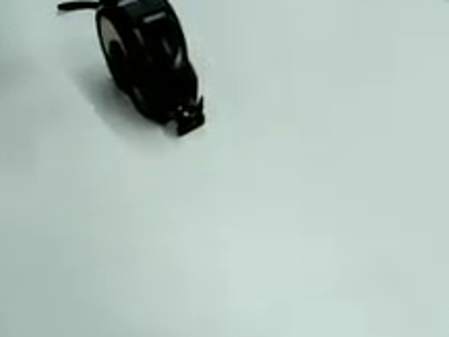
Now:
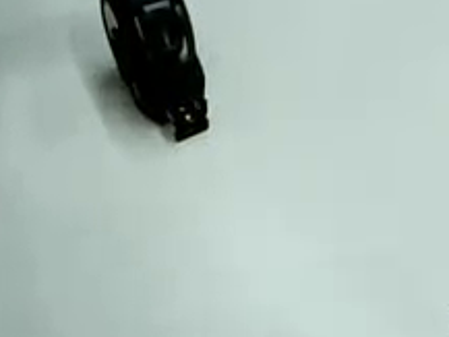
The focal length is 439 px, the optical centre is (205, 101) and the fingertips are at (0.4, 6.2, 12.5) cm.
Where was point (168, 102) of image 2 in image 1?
[167, 102]
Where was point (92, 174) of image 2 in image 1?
[96, 177]
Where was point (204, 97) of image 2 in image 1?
[199, 95]
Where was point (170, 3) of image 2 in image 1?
[166, 14]
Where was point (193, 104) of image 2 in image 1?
[190, 102]
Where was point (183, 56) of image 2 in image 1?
[177, 62]
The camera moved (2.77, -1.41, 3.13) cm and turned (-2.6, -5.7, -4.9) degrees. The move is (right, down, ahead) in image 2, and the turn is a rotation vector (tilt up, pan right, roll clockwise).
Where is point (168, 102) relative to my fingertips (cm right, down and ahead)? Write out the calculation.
Same point in image 1: (167, 102)
Lens distortion: small
With the camera's turn undone = (167, 102) rotated by (2.6, 5.7, 4.9) degrees = (212, 81)
Disparity in x = 212 - 168 = 44 px
Pixels from centre = 212 - 205 = 7 px
Depth = (focal length * move right - pixels from centre * move ahead) / disparity = (439 * 2.77 - 7 * 3.13) / 44 = (1216.03 - 21.91) / 44 = 1194.12 / 44 = 27.1 cm
Right of the camera = (x - centre x) * depth / focal length = (168 - 205) * 27.1 / 439 = -2.3 cm
Down from the camera = (y - centre y) * depth / focal length = (102 - 101) * 27.1 / 439 = 0.1 cm
From the fingertips = (right, down, depth) - fingertips = (-2.3, 0.1, 27.1) - (0.4, 6.2, 12.5) = (-2.7, -6.1, 14.6) cm
Between the fingers? no
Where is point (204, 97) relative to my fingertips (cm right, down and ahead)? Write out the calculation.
Same point in image 1: (199, 95)
Lens distortion: small
With the camera's turn undone = (199, 95) rotated by (2.6, 5.7, 4.9) degrees = (244, 76)
Disparity in x = 244 - 204 = 40 px
Pixels from centre = 244 - 205 = 39 px
Depth = (focal length * move right - pixels from centre * move ahead) / disparity = (439 * 2.77 - 39 * 3.13) / 40 = (1216.03 - 122.07) / 40 = 1093.96 / 40 = 27.3 cm
Right of the camera = (x - centre x) * depth / focal length = (204 - 205) * 27.3 / 439 = -0.1 cm
Down from the camera = (y - centre y) * depth / focal length = (97 - 101) * 27.3 / 439 = -0.2 cm
From the fingertips = (right, down, depth) - fingertips = (-0.1, -0.2, 27.3) - (0.4, 6.2, 12.5) = (-0.5, -6.4, 14.8) cm
Between the fingers? no
